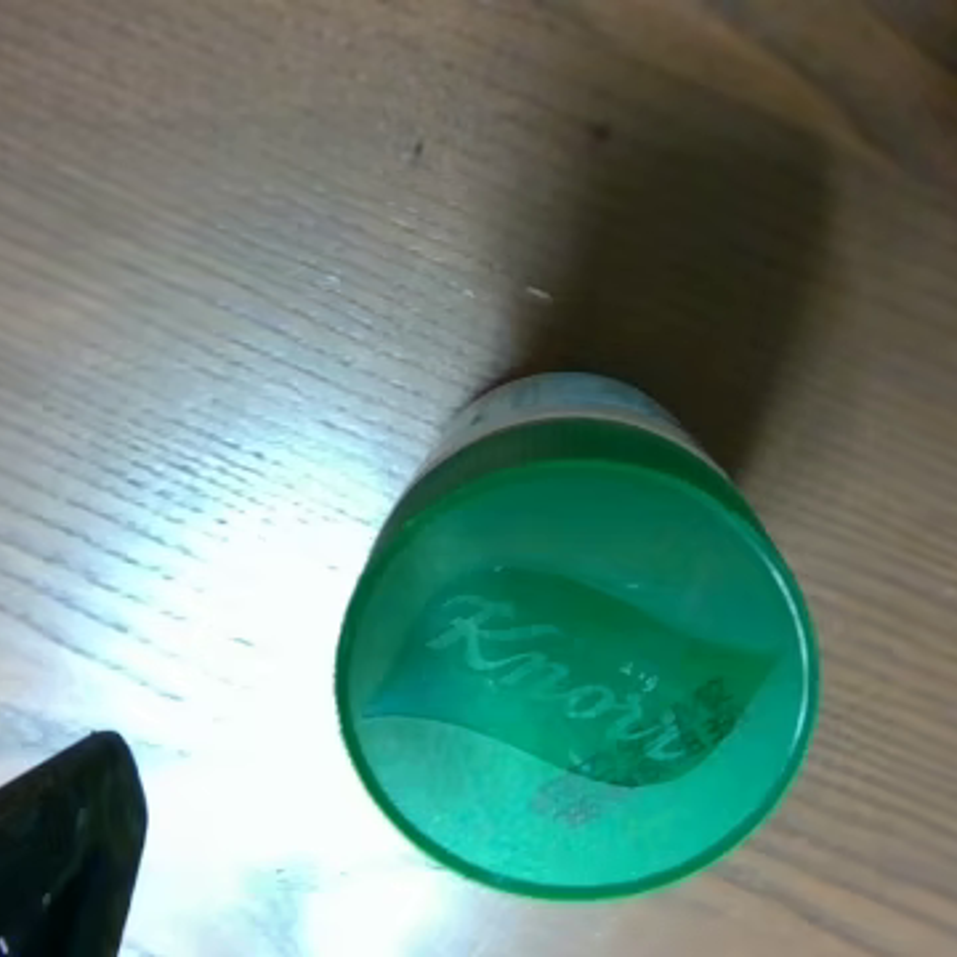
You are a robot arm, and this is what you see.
Q1. The green lid width? [cm] A rough figure will do.
A1. 6 cm

Q2. What's the depth to the green lid? [cm] A rough figure will do.
A2. 11 cm

